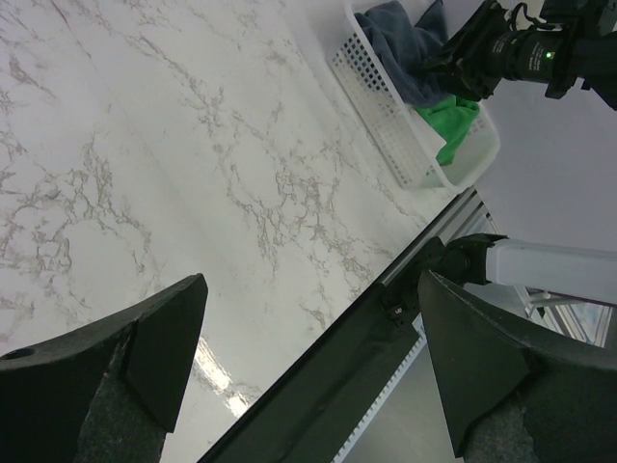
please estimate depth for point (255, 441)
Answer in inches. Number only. 16.6
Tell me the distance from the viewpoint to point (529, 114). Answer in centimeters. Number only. 69.6
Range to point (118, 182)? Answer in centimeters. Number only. 40.7
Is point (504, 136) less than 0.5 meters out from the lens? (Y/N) N.
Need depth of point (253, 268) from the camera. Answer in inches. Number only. 18.8
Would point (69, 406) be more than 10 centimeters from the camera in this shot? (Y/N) N.
